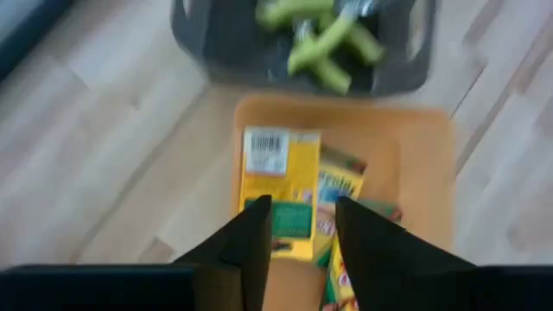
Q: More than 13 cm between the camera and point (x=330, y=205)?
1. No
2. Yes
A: 2
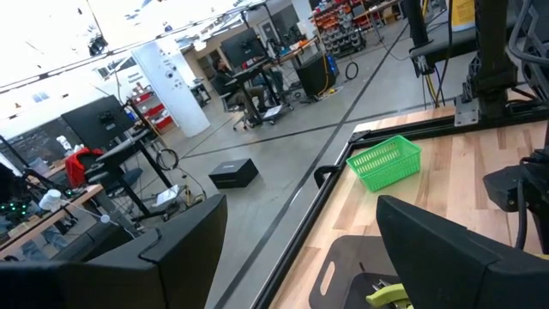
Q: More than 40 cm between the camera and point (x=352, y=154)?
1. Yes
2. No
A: 1
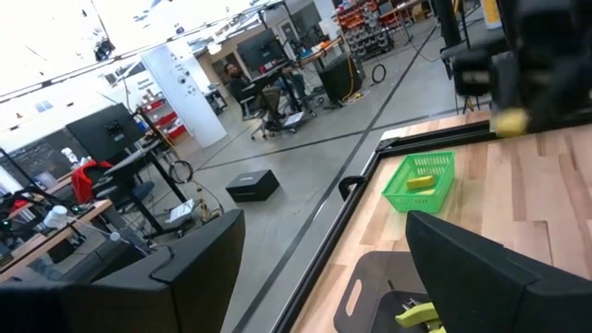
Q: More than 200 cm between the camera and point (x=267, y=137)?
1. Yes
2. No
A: 1
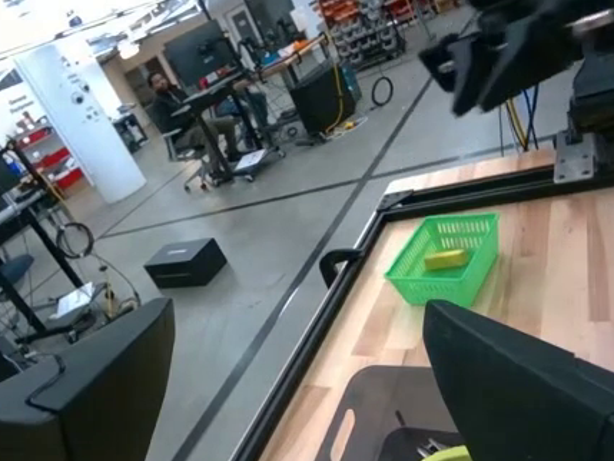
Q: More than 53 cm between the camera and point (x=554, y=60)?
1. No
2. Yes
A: 1
